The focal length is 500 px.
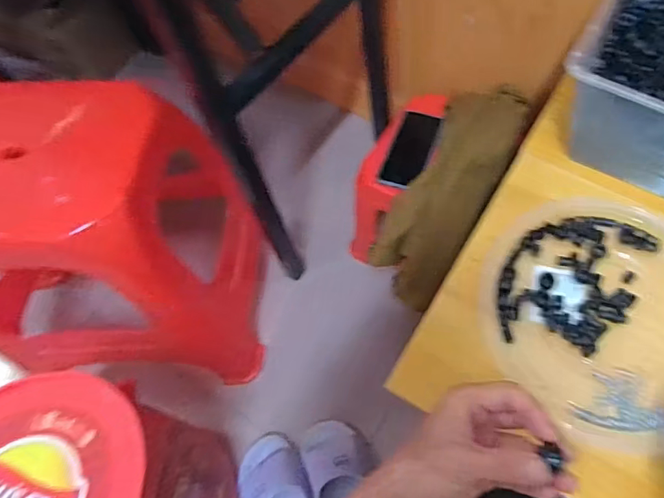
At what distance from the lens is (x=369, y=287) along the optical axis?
1.078 meters

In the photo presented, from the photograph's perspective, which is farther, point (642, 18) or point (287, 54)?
point (287, 54)

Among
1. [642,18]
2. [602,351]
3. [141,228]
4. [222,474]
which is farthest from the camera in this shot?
[222,474]

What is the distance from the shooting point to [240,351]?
953 millimetres

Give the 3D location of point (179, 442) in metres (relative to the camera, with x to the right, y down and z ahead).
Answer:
(-0.184, 0.243, 0.741)

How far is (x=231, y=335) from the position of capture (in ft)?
3.035

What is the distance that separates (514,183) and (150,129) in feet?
1.567

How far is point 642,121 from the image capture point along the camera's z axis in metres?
0.450

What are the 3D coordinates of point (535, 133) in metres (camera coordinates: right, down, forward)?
(0.242, -0.138, 0.543)

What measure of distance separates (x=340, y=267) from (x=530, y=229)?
24.55 inches

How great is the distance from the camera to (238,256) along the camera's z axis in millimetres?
955

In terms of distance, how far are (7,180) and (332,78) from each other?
66.8 cm

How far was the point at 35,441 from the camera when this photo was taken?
64.4 centimetres

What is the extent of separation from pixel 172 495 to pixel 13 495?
151mm

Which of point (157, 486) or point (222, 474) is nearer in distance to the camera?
point (157, 486)

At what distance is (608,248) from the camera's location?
46.3cm

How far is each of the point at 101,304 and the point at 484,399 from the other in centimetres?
100.3

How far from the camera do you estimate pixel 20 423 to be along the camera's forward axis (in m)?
0.651

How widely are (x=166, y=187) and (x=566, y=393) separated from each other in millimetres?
572

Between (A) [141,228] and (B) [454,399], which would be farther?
(A) [141,228]

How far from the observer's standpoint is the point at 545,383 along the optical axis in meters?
0.421

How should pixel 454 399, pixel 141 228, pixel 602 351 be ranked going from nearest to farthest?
pixel 454 399
pixel 602 351
pixel 141 228

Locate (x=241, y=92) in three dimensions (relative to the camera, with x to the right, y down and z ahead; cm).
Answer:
(-11.0, -20.6, 65.6)
